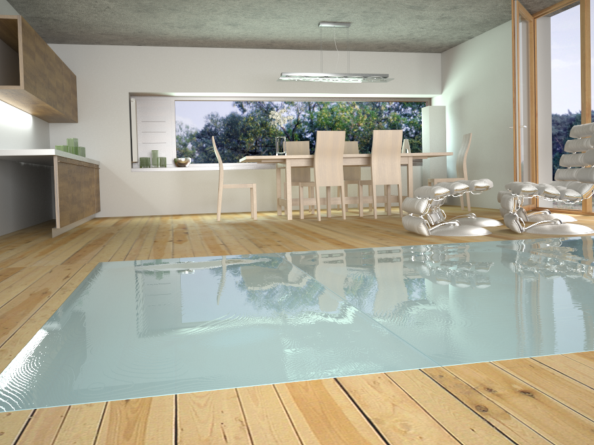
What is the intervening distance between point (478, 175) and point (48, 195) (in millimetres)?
6017

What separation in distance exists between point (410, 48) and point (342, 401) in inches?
328

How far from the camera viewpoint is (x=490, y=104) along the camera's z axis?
792 cm

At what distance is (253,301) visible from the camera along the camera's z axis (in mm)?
2348

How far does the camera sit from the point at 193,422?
1204 millimetres

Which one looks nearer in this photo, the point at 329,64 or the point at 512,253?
the point at 512,253

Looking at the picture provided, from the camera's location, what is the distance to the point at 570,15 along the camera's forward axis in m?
19.1

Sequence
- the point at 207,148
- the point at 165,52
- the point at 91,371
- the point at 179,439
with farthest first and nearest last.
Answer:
the point at 207,148 > the point at 165,52 > the point at 91,371 > the point at 179,439

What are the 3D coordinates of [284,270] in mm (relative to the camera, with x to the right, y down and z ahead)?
(-65, 253, 3126)

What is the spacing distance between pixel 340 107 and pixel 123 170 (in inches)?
140

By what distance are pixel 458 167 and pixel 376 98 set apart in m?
2.37

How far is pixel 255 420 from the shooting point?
120 centimetres

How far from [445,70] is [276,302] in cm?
775

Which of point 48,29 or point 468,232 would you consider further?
point 48,29

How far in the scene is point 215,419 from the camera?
1.21 m

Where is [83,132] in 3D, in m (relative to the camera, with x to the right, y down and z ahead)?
(-3.02, -1.27, 8.22)

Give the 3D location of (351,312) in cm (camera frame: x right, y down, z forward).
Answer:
(20, 32, 212)

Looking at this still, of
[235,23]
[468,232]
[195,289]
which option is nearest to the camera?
[195,289]

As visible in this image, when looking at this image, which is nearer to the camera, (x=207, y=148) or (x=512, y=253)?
(x=512, y=253)

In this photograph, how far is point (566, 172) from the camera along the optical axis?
5.83 metres

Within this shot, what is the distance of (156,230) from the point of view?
19.4 feet

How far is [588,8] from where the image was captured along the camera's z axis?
618cm

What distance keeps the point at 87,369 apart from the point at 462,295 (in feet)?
4.81
